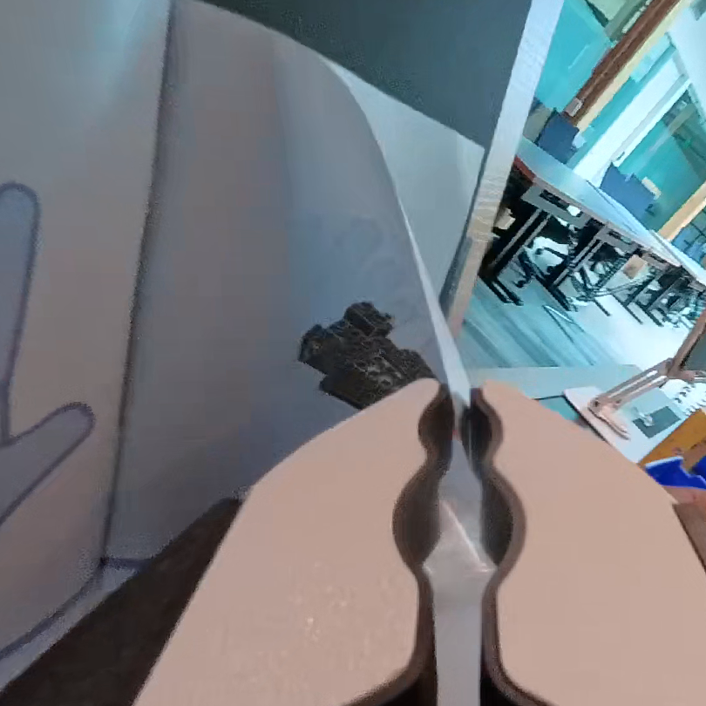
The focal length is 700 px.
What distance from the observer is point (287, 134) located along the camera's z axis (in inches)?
4.99

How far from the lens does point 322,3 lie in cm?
13.4

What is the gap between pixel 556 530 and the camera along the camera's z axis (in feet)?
0.277

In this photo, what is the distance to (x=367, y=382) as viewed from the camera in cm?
14.5

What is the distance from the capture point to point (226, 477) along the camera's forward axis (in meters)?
0.141

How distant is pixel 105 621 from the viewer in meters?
0.078
